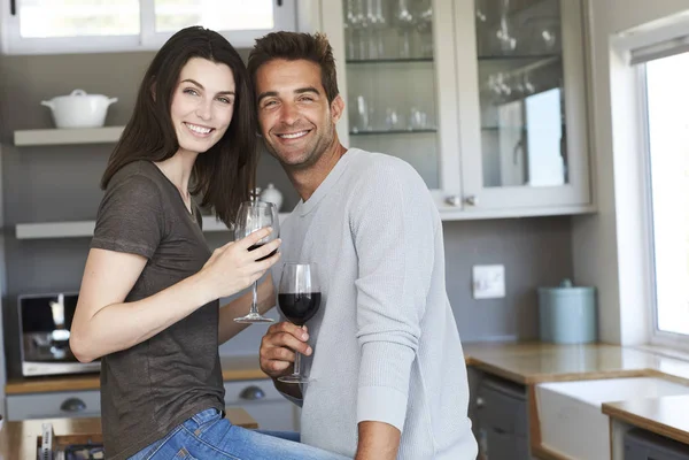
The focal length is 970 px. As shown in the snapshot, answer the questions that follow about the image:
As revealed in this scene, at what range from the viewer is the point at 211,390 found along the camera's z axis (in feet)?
5.62

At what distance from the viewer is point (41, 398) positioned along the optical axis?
11.5ft

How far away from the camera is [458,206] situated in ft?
12.2

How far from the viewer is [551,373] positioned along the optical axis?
310 cm

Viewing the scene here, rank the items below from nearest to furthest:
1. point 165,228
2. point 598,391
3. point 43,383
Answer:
point 165,228 < point 598,391 < point 43,383

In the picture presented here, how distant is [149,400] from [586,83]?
8.63ft

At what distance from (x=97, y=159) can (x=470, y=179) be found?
59.3 inches

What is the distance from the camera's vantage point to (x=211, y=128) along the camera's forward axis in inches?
71.6

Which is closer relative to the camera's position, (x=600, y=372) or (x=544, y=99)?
(x=600, y=372)

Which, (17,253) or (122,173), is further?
(17,253)

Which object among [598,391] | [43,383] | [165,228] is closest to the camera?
[165,228]

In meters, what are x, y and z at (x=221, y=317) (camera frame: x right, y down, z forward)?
(-0.27, 0.19, 2.11)

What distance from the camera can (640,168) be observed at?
363 cm

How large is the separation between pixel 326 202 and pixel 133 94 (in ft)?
7.45

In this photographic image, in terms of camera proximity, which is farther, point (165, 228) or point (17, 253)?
point (17, 253)

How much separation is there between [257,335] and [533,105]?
1.44 metres

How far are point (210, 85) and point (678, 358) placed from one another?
2.17m

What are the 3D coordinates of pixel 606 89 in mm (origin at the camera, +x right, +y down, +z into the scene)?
(989, -530, 3650)

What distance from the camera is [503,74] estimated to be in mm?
3770

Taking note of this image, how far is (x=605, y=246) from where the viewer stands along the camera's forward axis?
12.4 ft

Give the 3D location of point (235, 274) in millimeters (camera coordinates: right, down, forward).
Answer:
(-178, 73, 1588)

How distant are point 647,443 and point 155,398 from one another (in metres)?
1.29

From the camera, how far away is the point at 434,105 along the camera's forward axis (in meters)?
3.74
